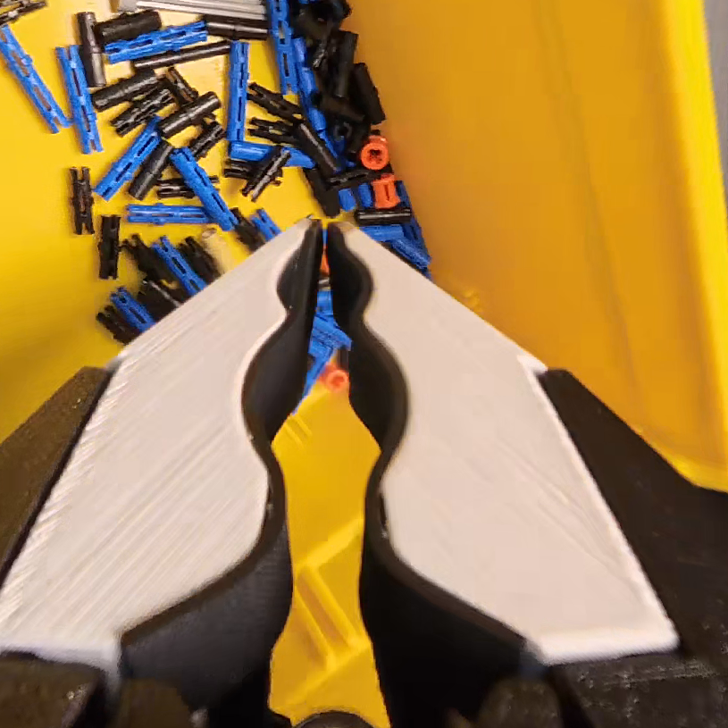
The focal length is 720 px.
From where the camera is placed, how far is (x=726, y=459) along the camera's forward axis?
0.164 metres

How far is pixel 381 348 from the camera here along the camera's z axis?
0.102 meters

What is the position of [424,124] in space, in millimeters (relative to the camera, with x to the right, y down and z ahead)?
(15, -61, 176)

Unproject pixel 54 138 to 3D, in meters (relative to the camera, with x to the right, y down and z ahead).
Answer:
(-0.072, -0.053, 0.159)

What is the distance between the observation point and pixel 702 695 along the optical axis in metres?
0.064

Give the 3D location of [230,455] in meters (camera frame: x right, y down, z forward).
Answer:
(-0.016, 0.010, 0.084)

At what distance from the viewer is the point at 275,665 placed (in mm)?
169

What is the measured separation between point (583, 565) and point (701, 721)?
1.6 centimetres

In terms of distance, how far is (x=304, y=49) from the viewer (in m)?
0.175

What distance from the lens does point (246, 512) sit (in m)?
0.077

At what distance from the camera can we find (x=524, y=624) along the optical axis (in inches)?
2.70

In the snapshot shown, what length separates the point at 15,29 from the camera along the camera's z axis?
0.147 meters

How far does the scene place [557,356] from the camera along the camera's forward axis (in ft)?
0.638
